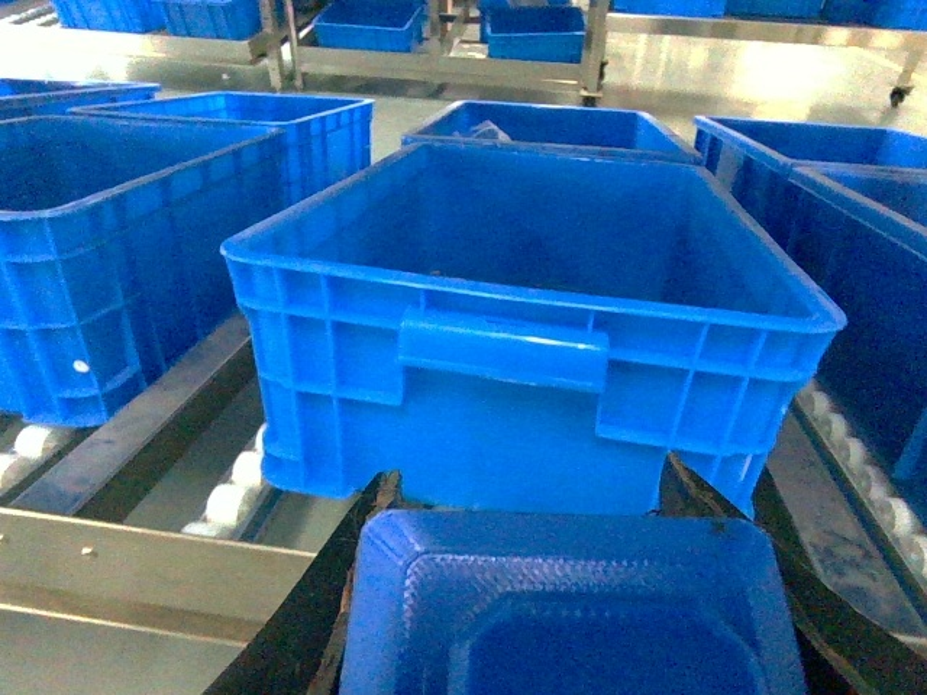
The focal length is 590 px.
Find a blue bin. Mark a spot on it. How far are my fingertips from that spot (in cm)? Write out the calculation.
Where the fingertips would meet: at (526, 494), depth: about 10.0 cm
Blue bin: at (513, 340), depth: about 27.8 cm
Forward = object depth - fingertip depth = 27.8 - 10.0 = 17.8 cm
Right of the fingertips: about 0.9 cm
Down from the fingertips: about -3.3 cm
Total distance = sqrt(forward^2 + right^2 + down^2) = sqrt(17.8^2 + 0.9^2 + (-3.3)^2) = 18.1 cm
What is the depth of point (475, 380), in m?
0.308
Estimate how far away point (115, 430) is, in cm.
39.8
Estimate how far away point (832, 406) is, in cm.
51.7
